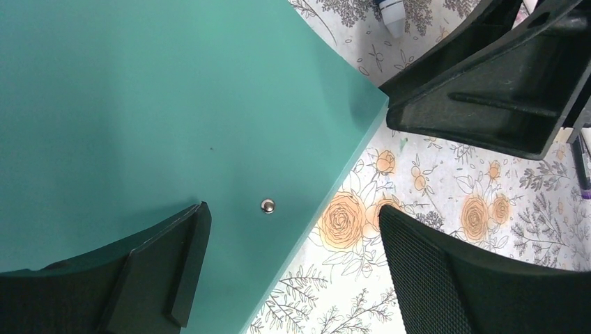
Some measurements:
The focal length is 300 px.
The lateral correction needed for the folder at [139, 104] is to the left.
In the pointing direction, the distance still to close between the jaws and the folder at [139, 104] is 3.6 cm.
